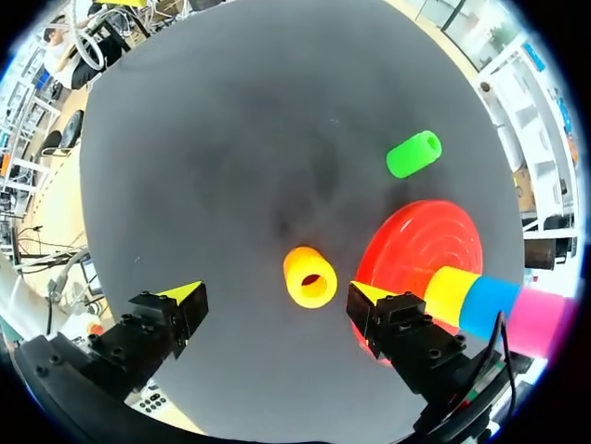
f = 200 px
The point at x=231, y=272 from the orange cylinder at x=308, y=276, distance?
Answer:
I'd say 7.4 cm.
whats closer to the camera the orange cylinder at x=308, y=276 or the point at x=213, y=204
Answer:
That's the orange cylinder at x=308, y=276.
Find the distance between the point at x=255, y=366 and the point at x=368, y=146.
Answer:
That's roughly 22.8 cm.
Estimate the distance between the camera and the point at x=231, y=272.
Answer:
Approximately 14.9 cm.
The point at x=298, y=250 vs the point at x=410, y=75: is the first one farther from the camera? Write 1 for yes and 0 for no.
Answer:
0
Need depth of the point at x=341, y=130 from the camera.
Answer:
It's roughly 16.0 cm from the lens.
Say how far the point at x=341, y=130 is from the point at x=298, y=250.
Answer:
~11.1 cm
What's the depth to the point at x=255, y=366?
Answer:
The depth is 14.5 cm.
